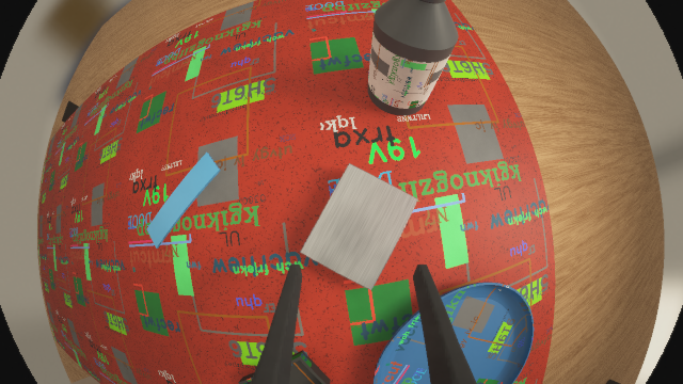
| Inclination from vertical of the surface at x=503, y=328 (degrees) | 90 |
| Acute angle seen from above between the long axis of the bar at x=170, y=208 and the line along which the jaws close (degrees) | 46 |
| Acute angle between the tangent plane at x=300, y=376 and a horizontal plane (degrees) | 0 |
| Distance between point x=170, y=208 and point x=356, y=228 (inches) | 8 |
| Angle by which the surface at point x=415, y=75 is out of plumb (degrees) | 0 |
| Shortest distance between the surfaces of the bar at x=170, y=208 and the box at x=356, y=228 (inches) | 5 |
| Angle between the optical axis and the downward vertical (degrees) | 11 |
